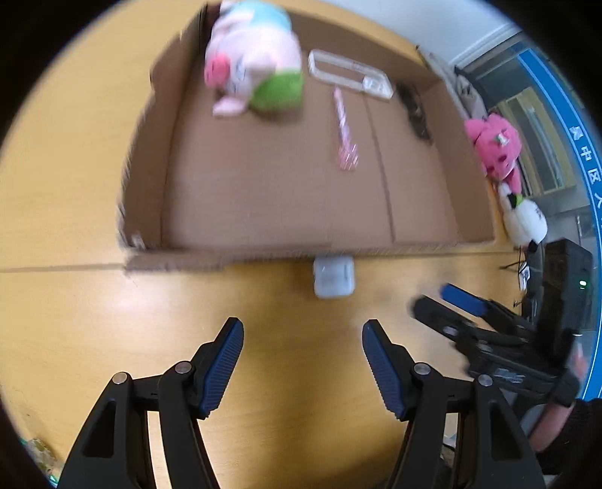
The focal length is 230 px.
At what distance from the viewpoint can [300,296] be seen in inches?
9.56

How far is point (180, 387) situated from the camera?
6.1 cm

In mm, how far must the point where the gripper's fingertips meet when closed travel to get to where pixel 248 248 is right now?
121

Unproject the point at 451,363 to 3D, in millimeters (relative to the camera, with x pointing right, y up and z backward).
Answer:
(237, -170, -278)

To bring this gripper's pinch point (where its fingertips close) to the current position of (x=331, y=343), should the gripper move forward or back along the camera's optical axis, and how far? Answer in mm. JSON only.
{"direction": "forward", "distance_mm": 113}

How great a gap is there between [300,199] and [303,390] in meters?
0.216

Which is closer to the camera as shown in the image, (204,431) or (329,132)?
(204,431)

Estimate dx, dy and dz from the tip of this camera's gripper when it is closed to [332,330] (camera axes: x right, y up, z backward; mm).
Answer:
(35, -49, -115)

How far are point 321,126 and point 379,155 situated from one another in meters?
0.089

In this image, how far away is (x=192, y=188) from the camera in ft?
0.731

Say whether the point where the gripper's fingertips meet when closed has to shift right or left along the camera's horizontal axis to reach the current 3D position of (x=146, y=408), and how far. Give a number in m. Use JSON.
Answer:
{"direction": "left", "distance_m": 0.056}

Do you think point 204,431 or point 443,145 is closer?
point 204,431

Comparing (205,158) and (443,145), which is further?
(443,145)

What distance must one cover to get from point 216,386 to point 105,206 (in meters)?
0.265

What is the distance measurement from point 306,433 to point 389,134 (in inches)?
16.90

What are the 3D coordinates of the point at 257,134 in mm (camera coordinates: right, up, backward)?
(-52, 145, -247)

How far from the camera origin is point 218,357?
0.271 feet

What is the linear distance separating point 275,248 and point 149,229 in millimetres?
128

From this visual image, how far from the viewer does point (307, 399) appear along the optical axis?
229 mm

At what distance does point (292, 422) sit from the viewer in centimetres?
22.1

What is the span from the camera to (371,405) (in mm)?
243

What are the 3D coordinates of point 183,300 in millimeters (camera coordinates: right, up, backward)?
(-121, -47, -216)

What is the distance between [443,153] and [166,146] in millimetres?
427

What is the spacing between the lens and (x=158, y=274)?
0.692 feet

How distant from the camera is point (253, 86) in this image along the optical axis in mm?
190
